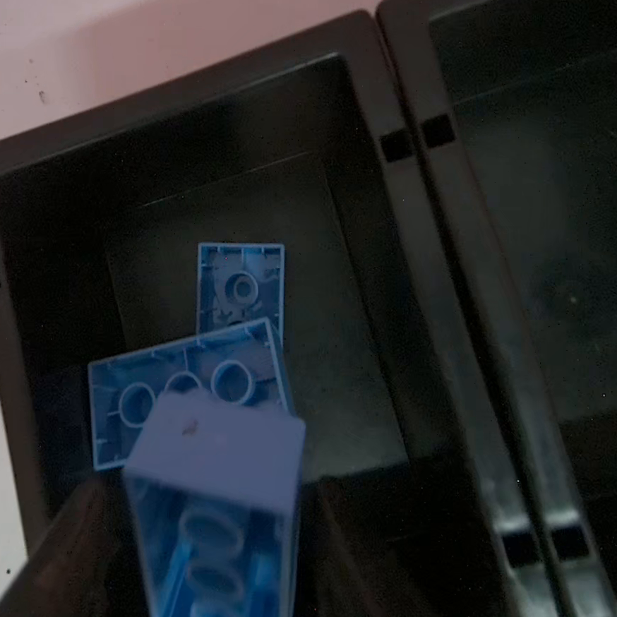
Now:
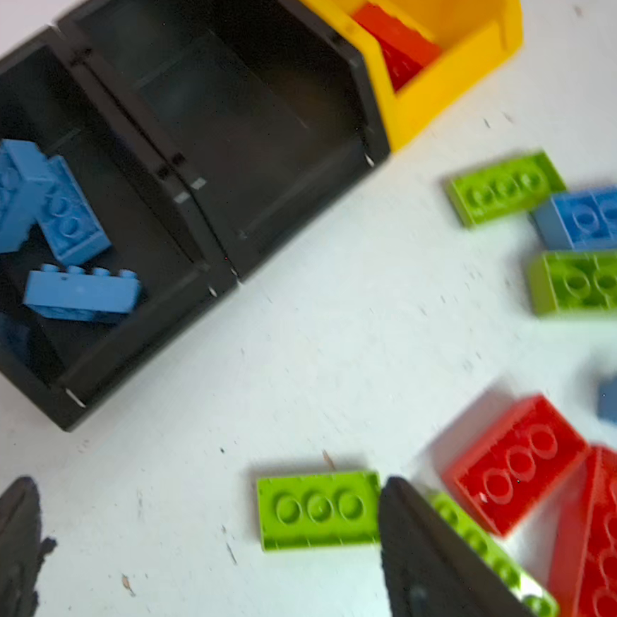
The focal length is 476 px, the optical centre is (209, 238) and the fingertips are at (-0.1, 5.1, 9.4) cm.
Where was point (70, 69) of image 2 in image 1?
[385, 160]
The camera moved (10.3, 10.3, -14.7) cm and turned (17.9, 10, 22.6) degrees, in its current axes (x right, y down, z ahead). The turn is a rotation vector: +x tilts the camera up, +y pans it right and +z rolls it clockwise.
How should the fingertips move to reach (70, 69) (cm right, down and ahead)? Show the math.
Match in image 1: (385, 160)
Lens distortion: small
Corrected for the turn = (385, 160) rotated by (-17.9, -10, -22.6) degrees = (282, 264)
Shift in x = 282 - 70 = 212 px
Pixels from centre = 282 - 209 = 73 px
Depth = (focal length * move right - pixels from centre * move ahead) / shift = (476 * 10.3 - 73 * (-14.7)) / 212 = (4902.8 - (-1073.1)) / 212 = 5975.9 / 212 = 28.2 cm
Right of the camera ≈ -8.2 cm
Down from the camera ≈ -9.4 cm
From the fingertips = (right, down, depth) - fingertips = (-8.2, -9.4, 28.2) - (-0.1, 5.1, 9.4) = (-8.1, -14.5, 18.8) cm
Between the fingers? no
